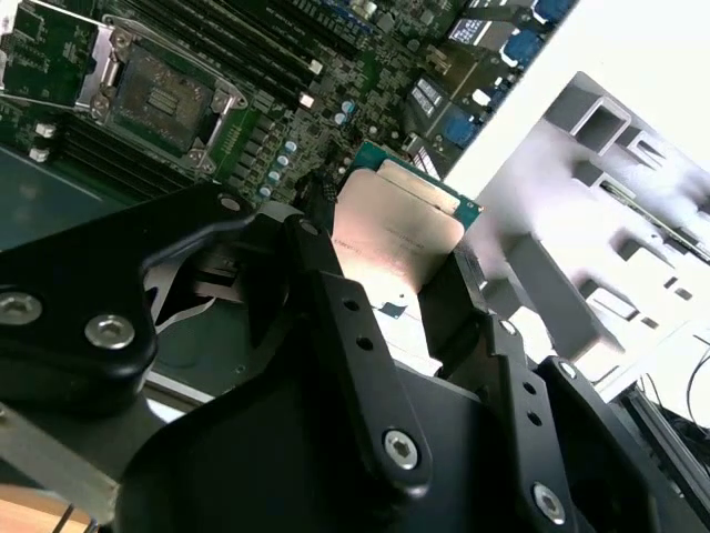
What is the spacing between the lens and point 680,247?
1.181ft

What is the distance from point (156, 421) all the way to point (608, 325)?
451 mm

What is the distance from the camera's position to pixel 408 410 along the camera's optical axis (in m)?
0.07

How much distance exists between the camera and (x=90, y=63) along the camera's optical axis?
286mm

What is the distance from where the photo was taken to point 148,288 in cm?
8.5

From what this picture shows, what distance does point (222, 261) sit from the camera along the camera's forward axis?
10.6 cm

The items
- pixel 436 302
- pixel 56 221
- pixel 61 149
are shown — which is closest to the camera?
pixel 436 302

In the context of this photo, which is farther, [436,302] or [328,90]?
[328,90]

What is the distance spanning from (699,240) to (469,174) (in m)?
0.32

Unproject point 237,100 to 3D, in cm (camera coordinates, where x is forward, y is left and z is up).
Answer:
(30.7, 8.1, 11.4)

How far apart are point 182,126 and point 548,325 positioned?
29.3 cm

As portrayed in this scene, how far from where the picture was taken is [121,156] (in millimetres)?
325

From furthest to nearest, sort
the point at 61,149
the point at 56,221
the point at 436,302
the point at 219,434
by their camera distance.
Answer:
the point at 61,149 → the point at 56,221 → the point at 436,302 → the point at 219,434

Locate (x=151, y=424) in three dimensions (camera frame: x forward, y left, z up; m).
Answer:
(0.066, 0.031, -0.025)

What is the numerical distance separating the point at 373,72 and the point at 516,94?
0.520ft

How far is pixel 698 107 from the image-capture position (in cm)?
32.5

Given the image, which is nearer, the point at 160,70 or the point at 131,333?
the point at 131,333

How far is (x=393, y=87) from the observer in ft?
1.00

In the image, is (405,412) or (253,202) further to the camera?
(253,202)

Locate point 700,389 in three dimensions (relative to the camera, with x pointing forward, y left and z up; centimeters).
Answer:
(144.6, -115.5, -42.0)

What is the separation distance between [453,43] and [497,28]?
0.06 metres

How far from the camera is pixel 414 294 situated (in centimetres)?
16.1

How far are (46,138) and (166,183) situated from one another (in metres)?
0.08
